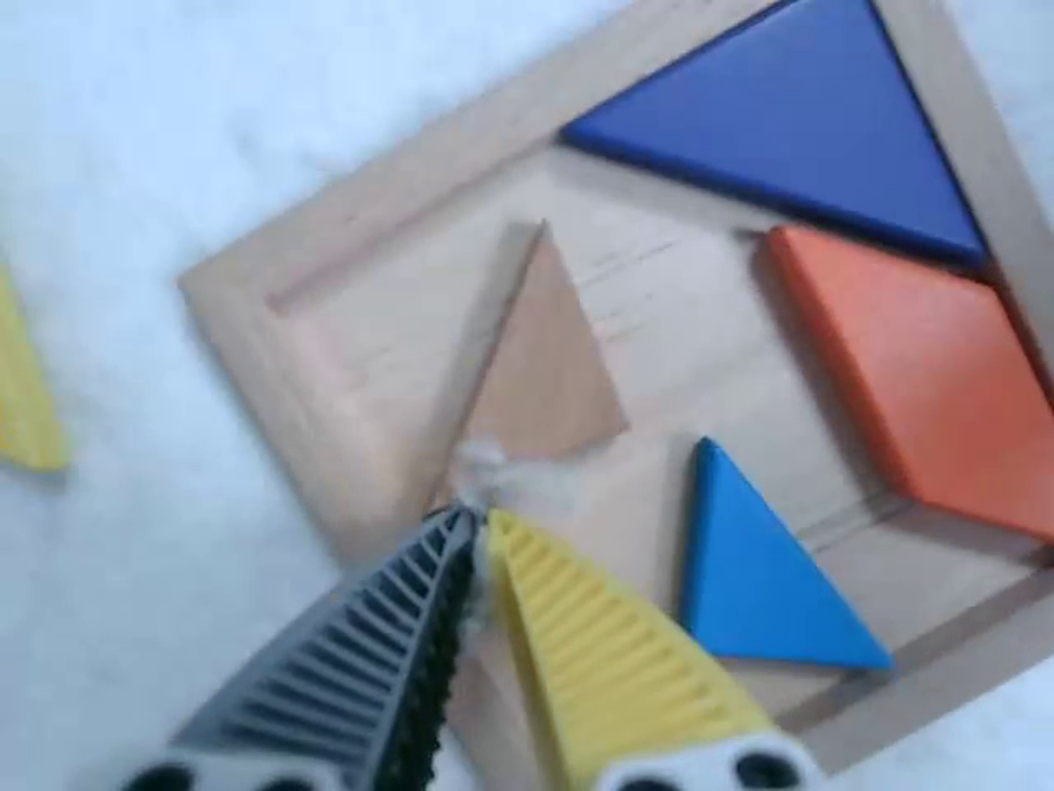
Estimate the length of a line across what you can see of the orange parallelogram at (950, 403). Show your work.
True span ≈ 5.3 cm
Opposite edges: (861, 247), (1024, 534)
Span in the image = √((1024 − 861)² + (534 − 247)²) = 330 px
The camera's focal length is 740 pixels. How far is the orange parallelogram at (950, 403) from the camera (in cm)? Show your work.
Depth = focal length × true span ÷ span in the image = 740 × 5.3 ÷ 330 = 11.9 cm
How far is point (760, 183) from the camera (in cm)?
11.1
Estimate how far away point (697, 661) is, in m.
0.090
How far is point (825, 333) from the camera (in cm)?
11.7
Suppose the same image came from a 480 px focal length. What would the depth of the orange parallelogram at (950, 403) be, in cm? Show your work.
Depth = focal length × true span ÷ span in the image = 480 × 5.3 ÷ 330 = 7.7 cm
